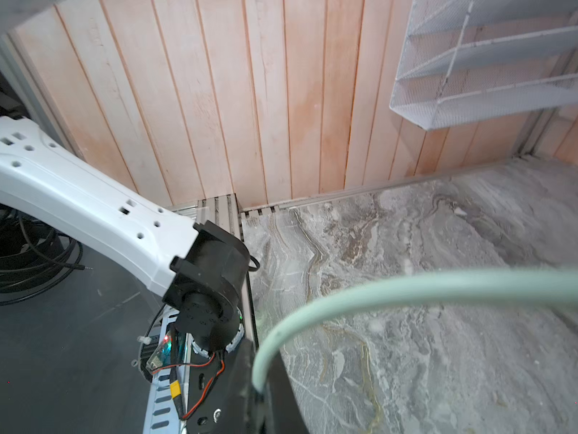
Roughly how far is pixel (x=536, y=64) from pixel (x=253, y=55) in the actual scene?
around 57.2 cm

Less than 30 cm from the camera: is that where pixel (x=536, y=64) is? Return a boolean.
false

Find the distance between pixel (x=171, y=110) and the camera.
around 43.8 cm

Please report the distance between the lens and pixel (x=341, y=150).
around 58.4 cm

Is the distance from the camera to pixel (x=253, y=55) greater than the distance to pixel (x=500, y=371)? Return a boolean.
true

